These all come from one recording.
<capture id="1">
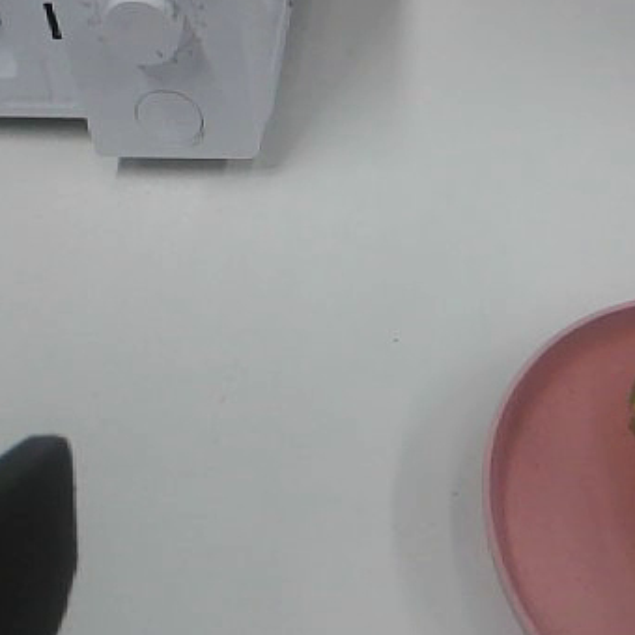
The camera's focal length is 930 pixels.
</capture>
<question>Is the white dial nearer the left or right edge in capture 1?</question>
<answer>left</answer>
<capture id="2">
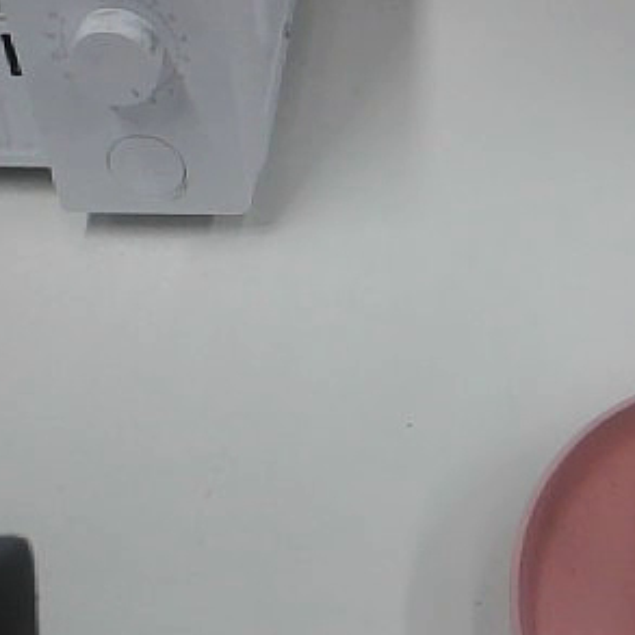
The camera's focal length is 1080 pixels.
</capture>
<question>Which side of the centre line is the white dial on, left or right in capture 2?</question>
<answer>left</answer>
